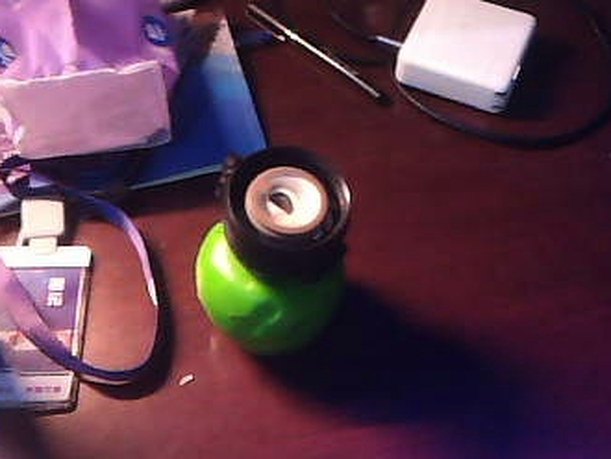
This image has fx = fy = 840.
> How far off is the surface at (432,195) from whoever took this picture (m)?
0.547 m.
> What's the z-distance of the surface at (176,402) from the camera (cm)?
46.5 cm.
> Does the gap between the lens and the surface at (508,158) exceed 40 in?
No.
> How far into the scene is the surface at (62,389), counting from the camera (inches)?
18.3 in.
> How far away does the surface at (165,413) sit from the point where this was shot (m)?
0.461 m.
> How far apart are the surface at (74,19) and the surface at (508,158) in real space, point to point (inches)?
11.5 in.
